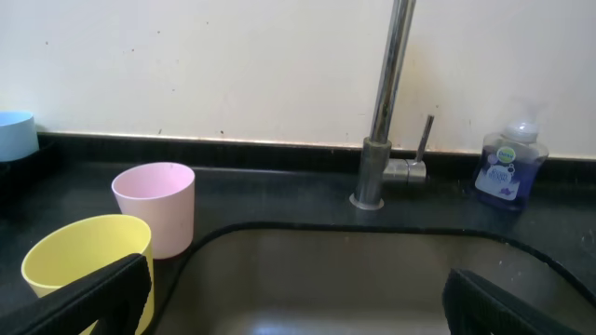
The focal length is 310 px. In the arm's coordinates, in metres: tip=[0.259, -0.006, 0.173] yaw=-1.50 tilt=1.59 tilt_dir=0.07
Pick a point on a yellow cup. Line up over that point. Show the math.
Yellow cup: at (88, 245)
Going straight down, the gripper lands: below the picture
Gap right in the picture ~ -0.169 m
Gap up in the picture ~ 0.116 m
Picture right, in the arm's axes = (cos(yaw), sin(yaw)) = (cos(-1.50), sin(-1.50)) = (0.071, -0.997)
Picture up, in the arm's axes = (-sin(yaw), cos(yaw)) = (0.997, 0.071)
Move = gap right * picture right + gap up * picture up = -0.169 * (0.071, -0.997) + 0.116 * (0.997, 0.071) = (0.104, 0.177) m
Goal = tip + move = (0.259, -0.006) + (0.104, 0.177) = (0.363, 0.171) m
Length of the move = sqrt(0.104**2 + 0.177**2) = 0.205 m
Already lined up (within 0.02 m)? 0.205 >= 0.02, so no
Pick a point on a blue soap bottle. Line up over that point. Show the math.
Blue soap bottle: at (514, 154)
Going straight down, the gripper lands: below the picture
Gap right in the picture ~ 0.298 m
Gap up in the picture ~ 0.319 m
Picture right, in the arm's axes = (cos(yaw), sin(yaw)) = (cos(-1.50), sin(-1.50)) = (0.071, -0.997)
Picture up, in the arm's axes = (-sin(yaw), cos(yaw)) = (0.997, 0.071)
Move = gap right * picture right + gap up * picture up = 0.298 * (0.071, -0.997) + 0.319 * (0.997, 0.071) = (0.339, -0.274) m
Goal = tip + move = (0.259, -0.006) + (0.339, -0.274) = (0.598, -0.280) m
Length of the move = sqrt(0.339**2 + (-0.274)**2) = 0.436 m
Already lined up (within 0.02 m)? 0.436 >= 0.02, so no
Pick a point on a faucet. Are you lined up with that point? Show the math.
Faucet: at (382, 168)
Going straight down, the gripper lands: below the picture
Gap right in the picture ~ 0.110 m
Gap up in the picture ~ 0.294 m
Picture right, in the arm's axes = (cos(yaw), sin(yaw)) = (cos(-1.50), sin(-1.50)) = (0.071, -0.997)
Picture up, in the arm's axes = (-sin(yaw), cos(yaw)) = (0.997, 0.071)
Move = gap right * picture right + gap up * picture up = 0.110 * (0.071, -0.997) + 0.294 * (0.997, 0.071) = (0.301, -0.089) m
Goal = tip + move = (0.259, -0.006) + (0.301, -0.089) = (0.560, -0.095) m
Length of the move = sqrt(0.301**2 + (-0.089)**2) = 0.314 m
Lined up (within 0.02 m)? 0.314 >= 0.02, so no
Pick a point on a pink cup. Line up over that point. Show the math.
Pink cup: at (154, 186)
Going straight down, the gripper lands: below the picture
Gap right in the picture ~ -0.161 m
Gap up in the picture ~ 0.219 m
Picture right, in the arm's axes = (cos(yaw), sin(yaw)) = (cos(-1.50), sin(-1.50)) = (0.071, -0.997)
Picture up, in the arm's axes = (-sin(yaw), cos(yaw)) = (0.997, 0.071)
Move = gap right * picture right + gap up * picture up = -0.161 * (0.071, -0.997) + 0.219 * (0.997, 0.071) = (0.207, 0.176) m
Goal = tip + move = (0.259, -0.006) + (0.207, 0.176) = (0.466, 0.170) m
Length of the move = sqrt(0.207**2 + 0.176**2) = 0.272 m
Already lined up (within 0.02 m)? 0.272 >= 0.02, so no
